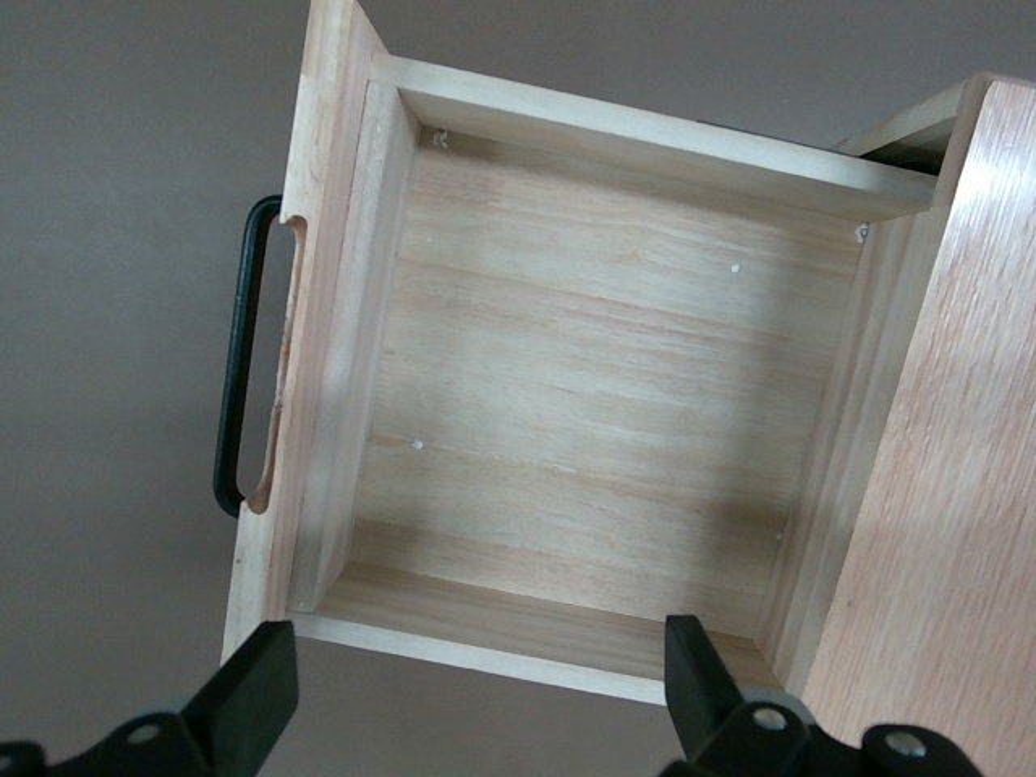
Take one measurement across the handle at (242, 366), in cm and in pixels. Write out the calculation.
True span ≈ 15.9 cm
Edges: (224, 511), (264, 198)
Apparent span = sqrt((264 - 224)^2 + (511 - 198)^2) = 316 px
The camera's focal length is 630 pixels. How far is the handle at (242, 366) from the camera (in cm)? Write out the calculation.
Depth = focal length * true span / apparent span = 630 * 15.9 / 316 = 31.7 cm
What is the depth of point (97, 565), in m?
0.61
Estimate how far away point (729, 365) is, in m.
0.36
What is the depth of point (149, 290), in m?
0.57
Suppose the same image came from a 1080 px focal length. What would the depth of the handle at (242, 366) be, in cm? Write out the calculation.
Depth = focal length * true span / apparent span = 1080 * 15.9 / 316 = 54.3 cm
